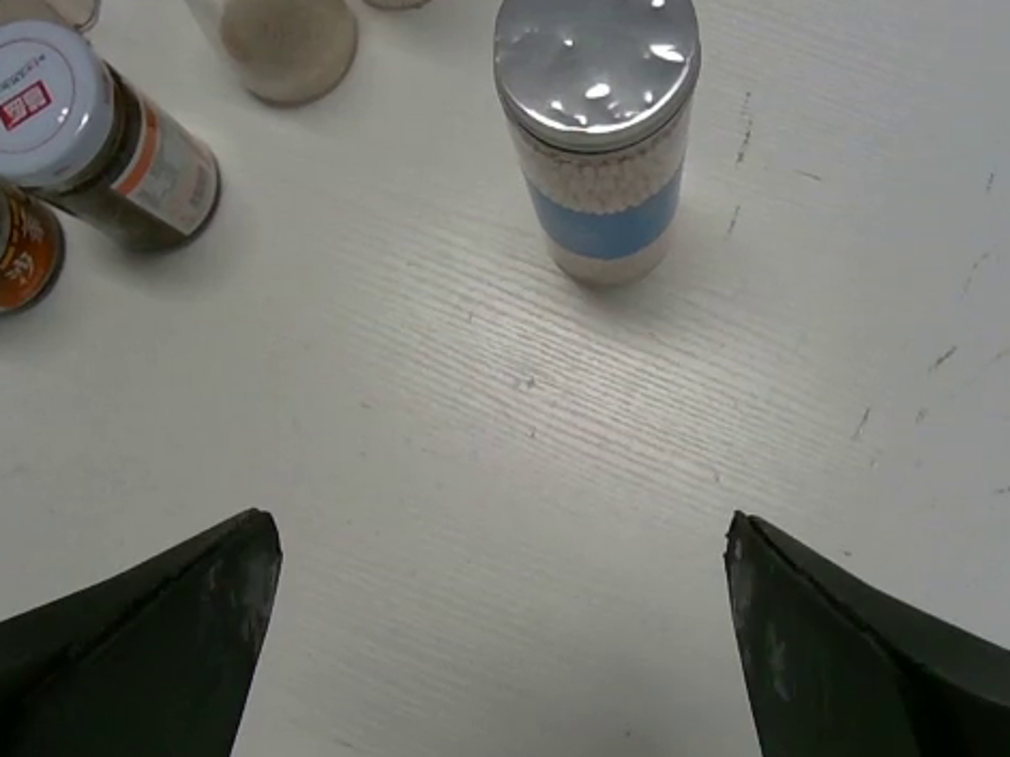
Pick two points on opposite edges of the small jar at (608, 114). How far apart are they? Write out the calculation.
Actual size ≈ 5.2 cm
Edge pixels: (507, 114), (689, 114)
Size in the image = 689 − 507 = 182 px
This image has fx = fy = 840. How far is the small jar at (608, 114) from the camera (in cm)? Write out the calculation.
Depth = focal length × actual size ÷ size in the image = 840 × 5.2 ÷ 182 = 24.0 cm
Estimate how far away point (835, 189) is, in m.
0.37
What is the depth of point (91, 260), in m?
0.41
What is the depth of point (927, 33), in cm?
37.0
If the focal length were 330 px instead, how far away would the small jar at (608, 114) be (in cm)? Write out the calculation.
Depth = focal length × actual size ÷ size in the image = 330 × 5.2 ÷ 182 = 9.4 cm
